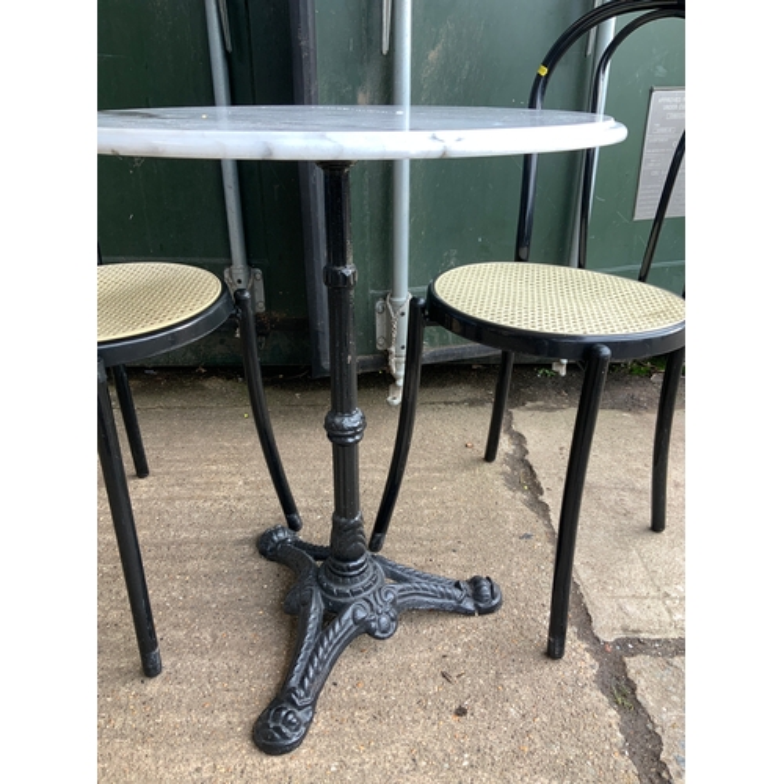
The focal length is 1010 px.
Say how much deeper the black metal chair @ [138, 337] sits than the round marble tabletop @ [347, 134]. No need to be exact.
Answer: about 0.2 meters
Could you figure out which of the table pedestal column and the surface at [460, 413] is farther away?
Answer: the surface at [460, 413]
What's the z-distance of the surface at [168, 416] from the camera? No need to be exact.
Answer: about 1.9 meters
